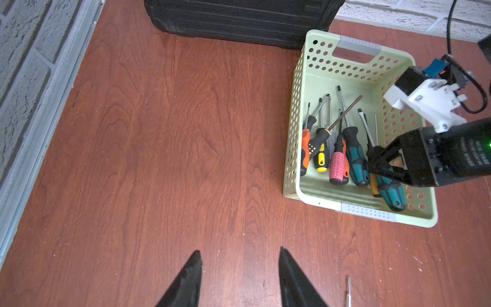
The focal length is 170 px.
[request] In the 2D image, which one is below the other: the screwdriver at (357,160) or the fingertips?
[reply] The fingertips.
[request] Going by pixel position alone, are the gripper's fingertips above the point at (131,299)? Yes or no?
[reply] Yes.
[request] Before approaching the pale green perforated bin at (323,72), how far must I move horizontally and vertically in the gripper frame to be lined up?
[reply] Right 18.4 centimeters, up 7.1 centimeters.
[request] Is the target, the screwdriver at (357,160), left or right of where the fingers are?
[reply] Right.
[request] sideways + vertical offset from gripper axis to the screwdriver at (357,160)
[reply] Right 21.2 centimeters, down 6.3 centimeters.
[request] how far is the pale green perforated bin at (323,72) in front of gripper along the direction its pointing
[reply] Approx. 36.9 centimeters.
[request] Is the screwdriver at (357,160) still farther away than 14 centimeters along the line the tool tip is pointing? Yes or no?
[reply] Yes.
